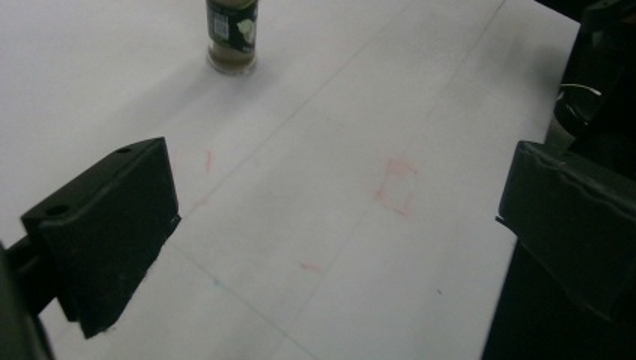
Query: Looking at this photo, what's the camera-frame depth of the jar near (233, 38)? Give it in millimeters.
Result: 248 millimeters
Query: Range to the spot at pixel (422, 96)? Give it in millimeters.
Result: 313 millimeters
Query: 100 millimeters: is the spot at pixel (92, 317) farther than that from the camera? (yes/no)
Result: no
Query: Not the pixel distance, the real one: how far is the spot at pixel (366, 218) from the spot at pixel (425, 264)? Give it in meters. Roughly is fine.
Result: 0.05 meters
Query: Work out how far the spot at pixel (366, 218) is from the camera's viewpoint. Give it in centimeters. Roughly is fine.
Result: 23 centimeters
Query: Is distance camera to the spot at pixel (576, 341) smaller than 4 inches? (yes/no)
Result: no
